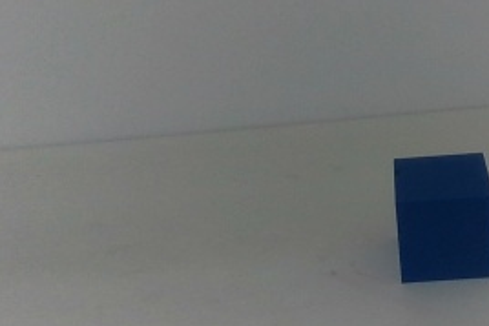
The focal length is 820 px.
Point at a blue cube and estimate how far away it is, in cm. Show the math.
Location: (446, 217)
Endpoints: (442, 155), (450, 278)
Span in the image = √((450 − 442)² + (278 − 155)²) = 123 px
True span ≈ 7.0 cm
Distance = focal length × true span / span in the image = 820 × 7.0 / 123 = 46.7 cm
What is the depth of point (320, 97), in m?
0.663
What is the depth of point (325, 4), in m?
0.629
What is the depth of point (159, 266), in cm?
48.5
